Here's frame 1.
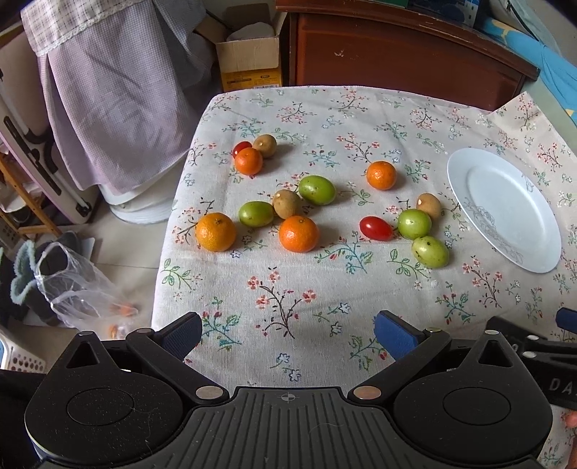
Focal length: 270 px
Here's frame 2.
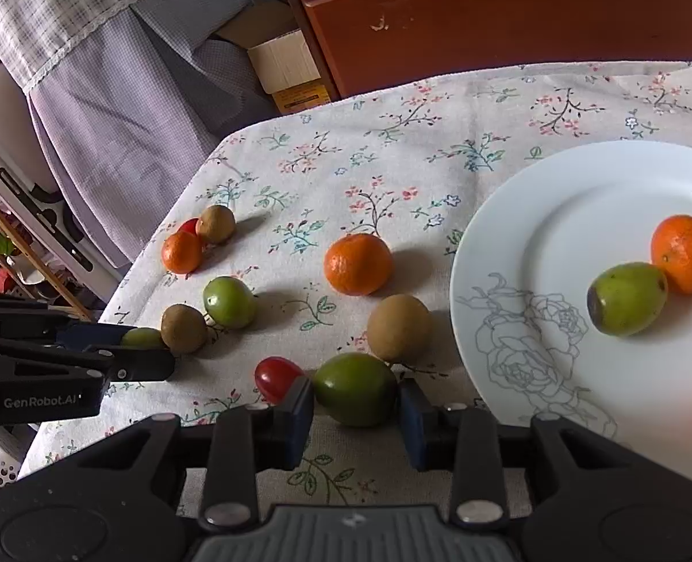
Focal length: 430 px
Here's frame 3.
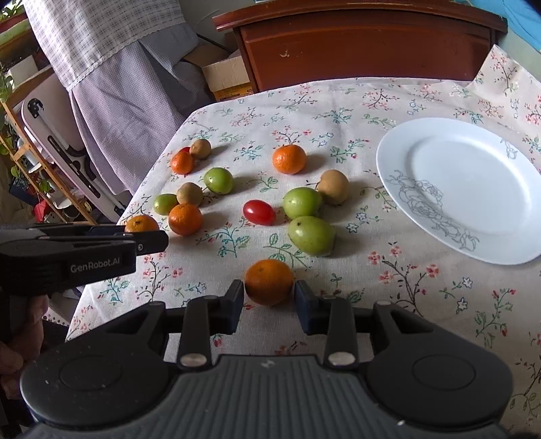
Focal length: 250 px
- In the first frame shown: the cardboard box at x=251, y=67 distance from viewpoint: 45 cm
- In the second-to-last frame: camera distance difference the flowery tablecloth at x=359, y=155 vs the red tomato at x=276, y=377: 13 cm
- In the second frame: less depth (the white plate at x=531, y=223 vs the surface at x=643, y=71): The white plate at x=531, y=223
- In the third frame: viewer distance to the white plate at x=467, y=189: 18 cm
